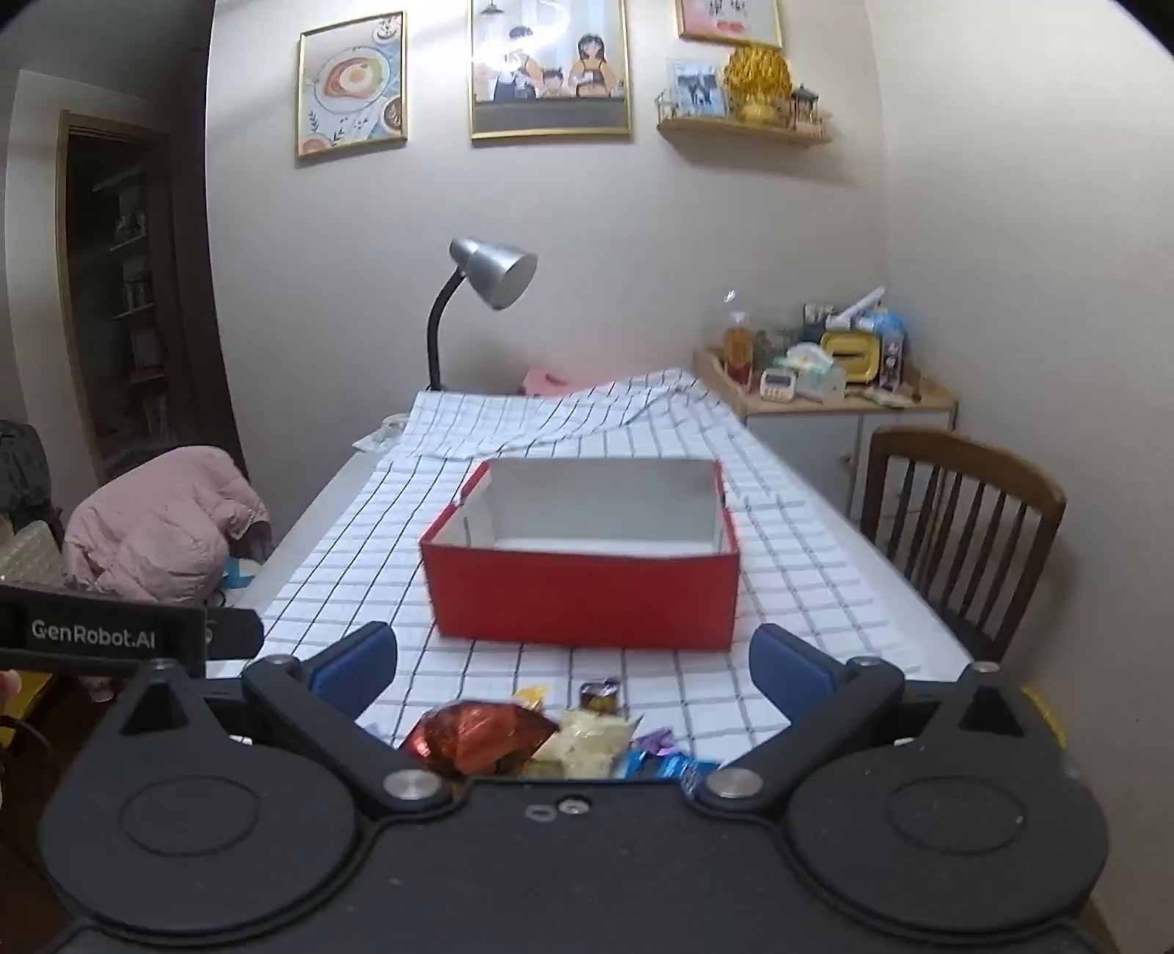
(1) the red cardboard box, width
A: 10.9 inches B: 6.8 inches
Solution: A
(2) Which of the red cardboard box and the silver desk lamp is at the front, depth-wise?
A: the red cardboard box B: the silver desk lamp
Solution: A
